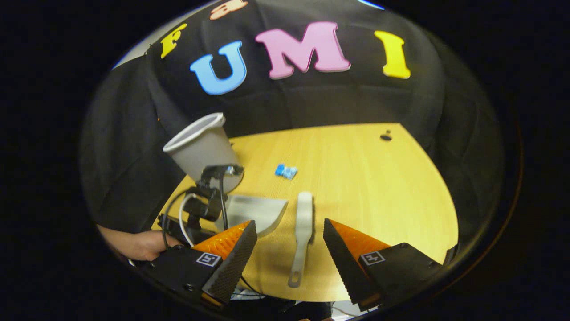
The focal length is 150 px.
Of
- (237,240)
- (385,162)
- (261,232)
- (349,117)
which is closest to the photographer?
(237,240)

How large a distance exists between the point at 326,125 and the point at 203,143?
0.57m

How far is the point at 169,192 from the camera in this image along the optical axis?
705mm

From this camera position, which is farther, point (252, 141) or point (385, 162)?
point (252, 141)

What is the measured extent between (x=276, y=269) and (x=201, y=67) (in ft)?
3.13

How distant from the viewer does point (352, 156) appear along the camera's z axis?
48.0 centimetres

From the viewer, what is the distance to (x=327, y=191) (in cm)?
39.3

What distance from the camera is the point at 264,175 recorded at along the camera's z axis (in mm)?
518

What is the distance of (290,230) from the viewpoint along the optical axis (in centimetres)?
31.8

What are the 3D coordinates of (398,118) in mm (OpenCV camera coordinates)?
(585, -268, 529)

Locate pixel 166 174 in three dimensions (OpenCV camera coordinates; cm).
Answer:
(-76.4, 7.3, 67.4)

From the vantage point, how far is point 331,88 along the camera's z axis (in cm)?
50.9

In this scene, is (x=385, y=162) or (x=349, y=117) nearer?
(x=385, y=162)

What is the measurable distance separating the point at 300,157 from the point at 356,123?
1.208ft

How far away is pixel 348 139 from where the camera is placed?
0.57m

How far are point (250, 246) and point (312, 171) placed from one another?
380 mm

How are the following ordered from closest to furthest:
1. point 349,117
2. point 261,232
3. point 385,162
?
point 261,232
point 385,162
point 349,117

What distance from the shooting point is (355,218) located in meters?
0.30

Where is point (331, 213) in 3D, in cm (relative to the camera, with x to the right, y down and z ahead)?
(11.7, 14.4, 33.1)

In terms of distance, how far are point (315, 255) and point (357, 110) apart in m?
0.66

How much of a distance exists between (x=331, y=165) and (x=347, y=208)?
191 mm

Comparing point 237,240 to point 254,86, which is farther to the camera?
point 254,86

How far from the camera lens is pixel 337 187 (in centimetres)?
39.5
